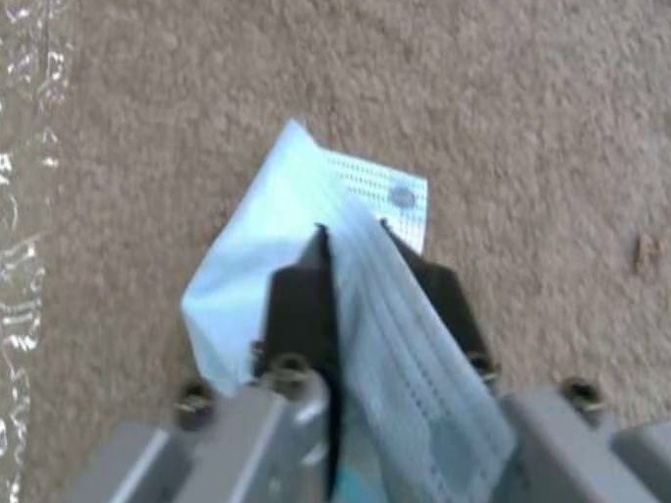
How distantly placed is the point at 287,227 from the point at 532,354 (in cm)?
8.8

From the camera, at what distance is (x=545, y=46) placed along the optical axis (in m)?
0.190

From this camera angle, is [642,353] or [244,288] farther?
[642,353]

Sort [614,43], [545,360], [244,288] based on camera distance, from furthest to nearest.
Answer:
[614,43] → [545,360] → [244,288]

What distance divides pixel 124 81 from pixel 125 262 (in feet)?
0.152

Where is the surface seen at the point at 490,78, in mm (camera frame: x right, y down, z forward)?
(58, -49, 182)

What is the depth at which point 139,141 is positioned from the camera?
0.489 ft

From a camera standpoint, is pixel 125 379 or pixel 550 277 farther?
pixel 550 277

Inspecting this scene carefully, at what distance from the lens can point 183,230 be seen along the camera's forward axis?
0.478ft

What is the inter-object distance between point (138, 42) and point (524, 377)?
5.97 inches

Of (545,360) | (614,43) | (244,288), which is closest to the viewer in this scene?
(244,288)

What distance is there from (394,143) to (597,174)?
7.8 centimetres

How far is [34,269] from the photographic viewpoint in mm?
134

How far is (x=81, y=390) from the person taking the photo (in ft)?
0.424

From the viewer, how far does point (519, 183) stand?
17.3 centimetres

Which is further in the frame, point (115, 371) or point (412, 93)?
point (412, 93)

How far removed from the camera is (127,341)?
13.5 centimetres

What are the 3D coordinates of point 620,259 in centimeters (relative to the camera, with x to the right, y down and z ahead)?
(10.2, 0.2, 17.5)

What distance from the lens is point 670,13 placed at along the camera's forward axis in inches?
8.16

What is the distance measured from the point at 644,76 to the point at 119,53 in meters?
0.199

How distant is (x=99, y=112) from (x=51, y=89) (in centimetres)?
1.6

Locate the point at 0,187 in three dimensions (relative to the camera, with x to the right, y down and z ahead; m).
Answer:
(-0.099, -0.014, 0.137)

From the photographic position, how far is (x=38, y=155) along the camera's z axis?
5.57 inches
